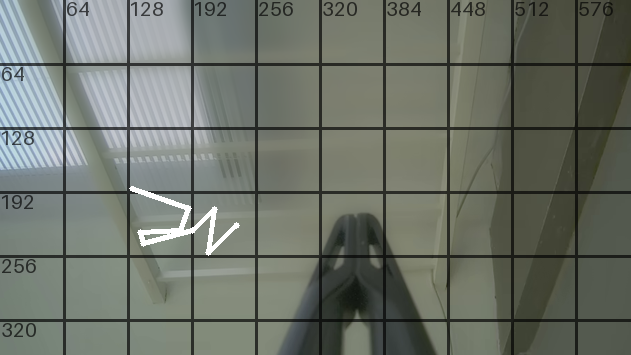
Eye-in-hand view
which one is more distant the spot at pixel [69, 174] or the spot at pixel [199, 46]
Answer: the spot at pixel [69, 174]
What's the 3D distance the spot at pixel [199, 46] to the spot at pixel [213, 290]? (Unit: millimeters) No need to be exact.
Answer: about 677 mm
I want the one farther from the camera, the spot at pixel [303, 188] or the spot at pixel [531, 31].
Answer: the spot at pixel [303, 188]
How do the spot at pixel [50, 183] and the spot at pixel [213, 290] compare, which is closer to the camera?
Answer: the spot at pixel [213, 290]
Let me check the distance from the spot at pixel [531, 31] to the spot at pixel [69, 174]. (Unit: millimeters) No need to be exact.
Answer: about 1405 mm
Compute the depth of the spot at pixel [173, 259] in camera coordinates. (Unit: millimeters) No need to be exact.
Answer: about 1066 mm
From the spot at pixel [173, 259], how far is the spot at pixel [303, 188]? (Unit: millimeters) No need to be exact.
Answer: about 452 mm
